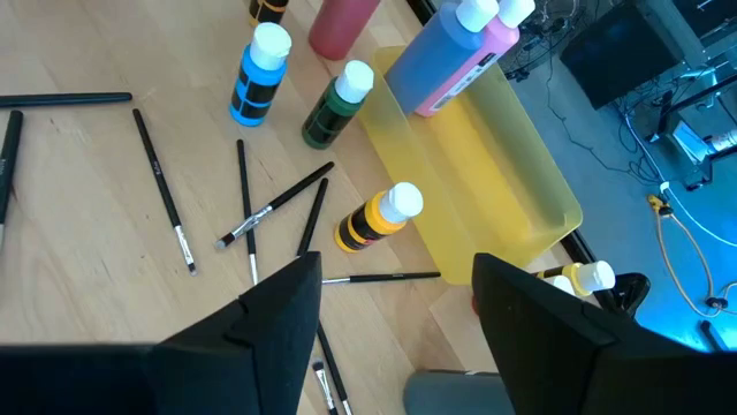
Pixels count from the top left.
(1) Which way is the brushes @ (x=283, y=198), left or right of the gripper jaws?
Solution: Left, no doubt.
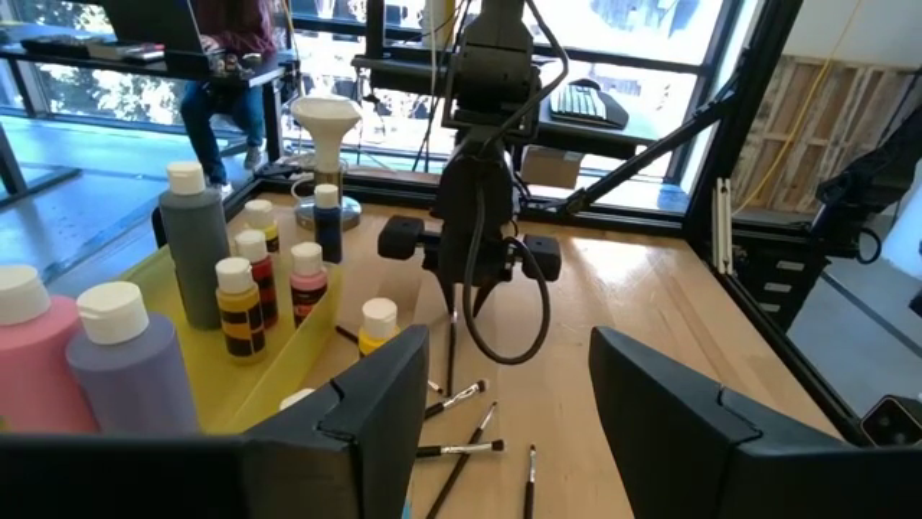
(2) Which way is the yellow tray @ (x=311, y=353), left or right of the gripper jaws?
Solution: Left, no doubt.
